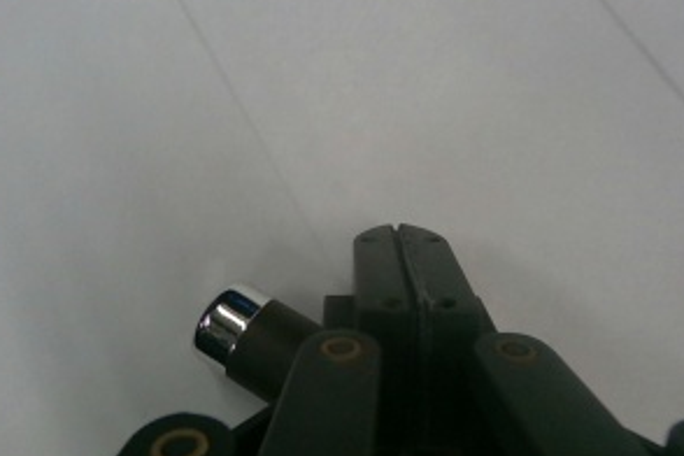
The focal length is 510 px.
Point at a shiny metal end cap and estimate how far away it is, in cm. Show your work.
Position in the image: (229, 312)
Edges: (203, 353), (248, 288)
Apparent size = √((248 - 203)² + (353 - 288)²) = 79 px
Physical size ≈ 1.3 cm
Distance = focal length × physical size / apparent size = 510 × 1.3 / 79 = 8.4 cm
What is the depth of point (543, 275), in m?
0.115
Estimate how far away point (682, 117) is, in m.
0.117
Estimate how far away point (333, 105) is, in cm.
12.9
